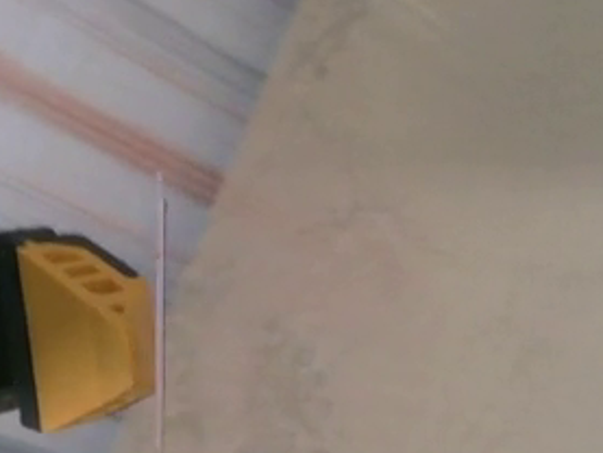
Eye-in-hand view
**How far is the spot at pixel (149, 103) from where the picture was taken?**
776 millimeters

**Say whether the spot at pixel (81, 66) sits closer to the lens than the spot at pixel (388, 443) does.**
no

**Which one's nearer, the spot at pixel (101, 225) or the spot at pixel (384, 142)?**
the spot at pixel (384, 142)

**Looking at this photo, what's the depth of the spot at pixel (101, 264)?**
247 millimeters

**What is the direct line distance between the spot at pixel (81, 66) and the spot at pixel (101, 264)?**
532 millimeters

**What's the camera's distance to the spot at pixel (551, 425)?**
391 millimeters

